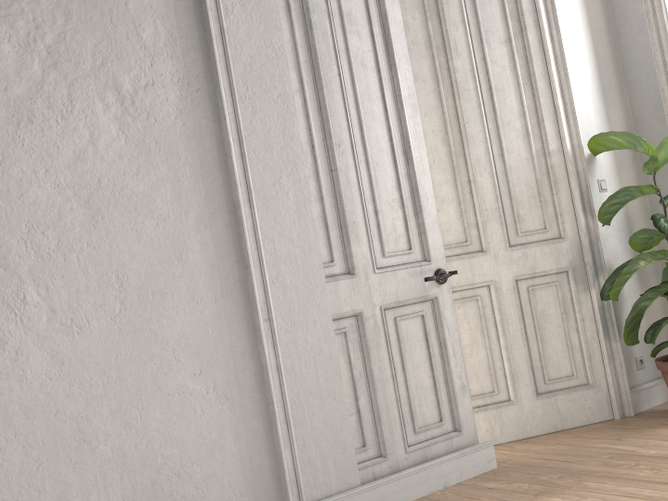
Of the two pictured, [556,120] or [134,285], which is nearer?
[134,285]

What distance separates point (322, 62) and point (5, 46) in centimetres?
149

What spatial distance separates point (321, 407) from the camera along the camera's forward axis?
11.9 ft

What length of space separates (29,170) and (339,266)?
148 cm

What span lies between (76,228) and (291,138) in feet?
3.60

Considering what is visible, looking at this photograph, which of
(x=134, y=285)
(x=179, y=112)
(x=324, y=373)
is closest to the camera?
(x=134, y=285)

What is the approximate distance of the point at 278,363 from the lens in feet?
11.5

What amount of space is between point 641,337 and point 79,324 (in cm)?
346

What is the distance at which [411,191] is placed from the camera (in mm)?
4166

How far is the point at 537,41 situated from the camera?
4.90 metres

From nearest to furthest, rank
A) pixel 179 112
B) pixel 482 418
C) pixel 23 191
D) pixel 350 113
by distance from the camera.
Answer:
pixel 23 191, pixel 179 112, pixel 350 113, pixel 482 418

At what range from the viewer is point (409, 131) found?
4.18 metres

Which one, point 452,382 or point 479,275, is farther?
point 479,275

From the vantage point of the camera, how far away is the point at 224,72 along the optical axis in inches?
140

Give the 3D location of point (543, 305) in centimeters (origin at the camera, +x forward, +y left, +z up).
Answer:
(480, -120, -31)

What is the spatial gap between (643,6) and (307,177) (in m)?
2.70

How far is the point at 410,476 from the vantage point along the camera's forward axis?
12.6 feet

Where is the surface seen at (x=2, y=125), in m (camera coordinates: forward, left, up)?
(2.96, 1.22, 0.46)

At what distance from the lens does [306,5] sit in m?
3.90

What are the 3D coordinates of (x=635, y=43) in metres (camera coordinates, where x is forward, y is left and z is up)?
(5.23, -1.88, 1.30)

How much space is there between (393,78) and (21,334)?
225cm

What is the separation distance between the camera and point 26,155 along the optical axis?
300 centimetres

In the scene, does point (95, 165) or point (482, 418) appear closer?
point (95, 165)
